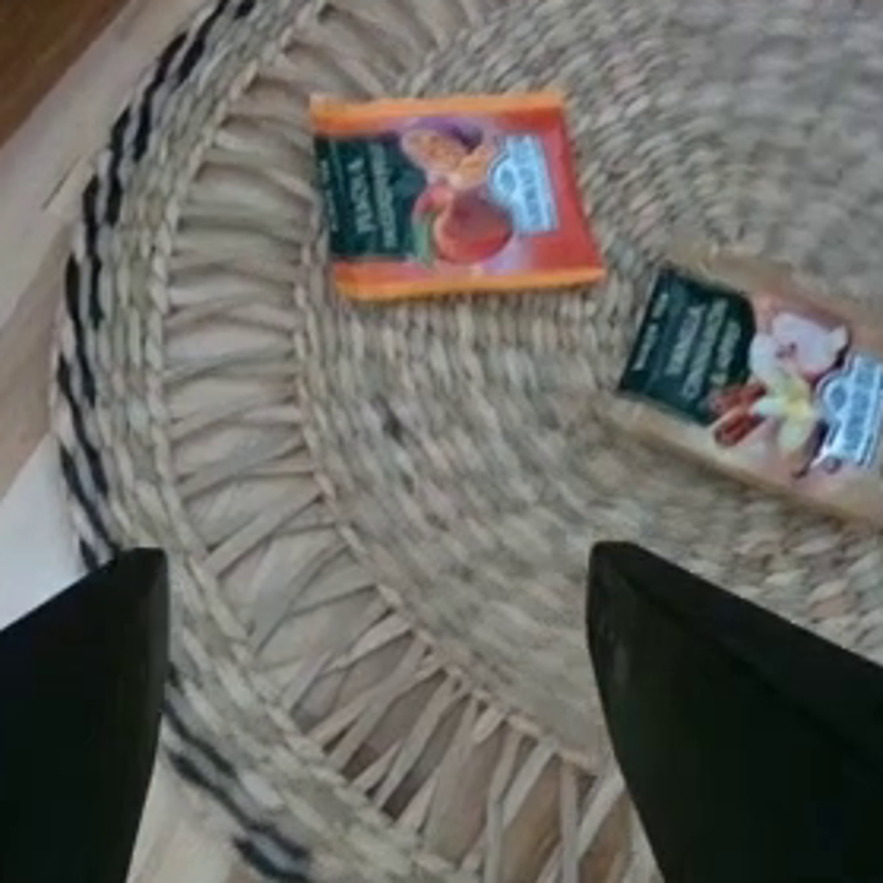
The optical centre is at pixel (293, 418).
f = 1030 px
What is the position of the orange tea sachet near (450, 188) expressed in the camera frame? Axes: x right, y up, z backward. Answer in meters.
(0.045, 0.064, -0.287)
